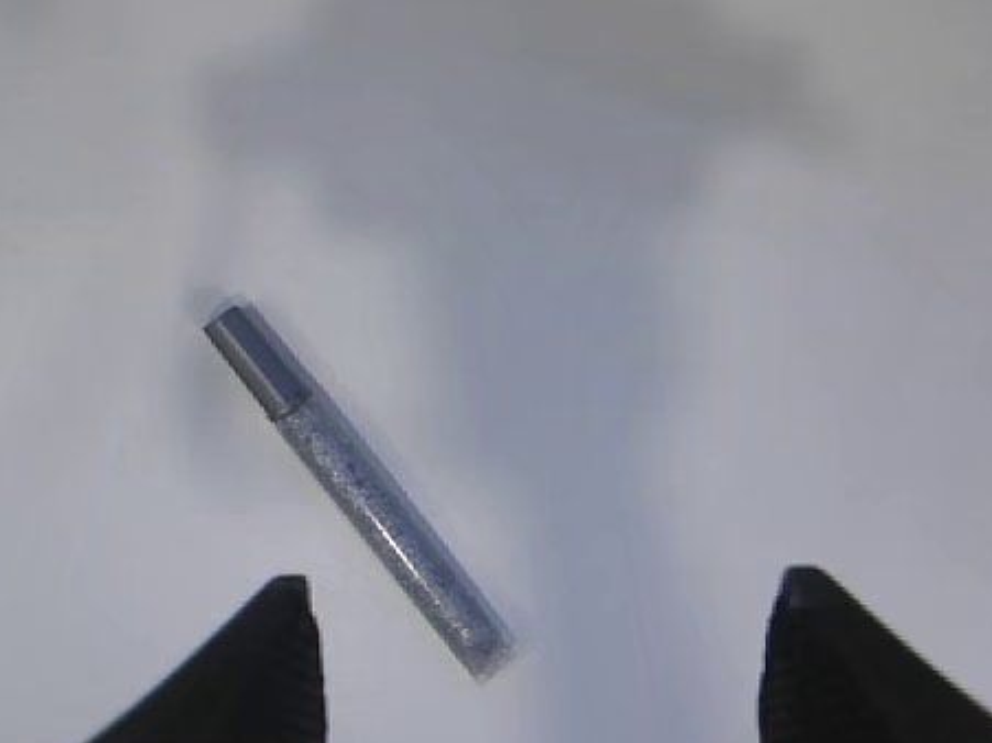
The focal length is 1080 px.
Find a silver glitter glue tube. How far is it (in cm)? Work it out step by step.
Position in the image: (309, 418)
Edge pixels: (223, 310), (500, 666)
Size in pixels = sqrt((500 - 223)^2 + (666 - 310)^2) = 451 px
Actual size ≈ 13.0 cm
Depth = focal length * actual size / size in pixels = 1080 * 13.0 / 451 = 31.1 cm
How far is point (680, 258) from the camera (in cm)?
32.1
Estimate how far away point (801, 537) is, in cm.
33.5
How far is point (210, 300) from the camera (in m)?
0.304
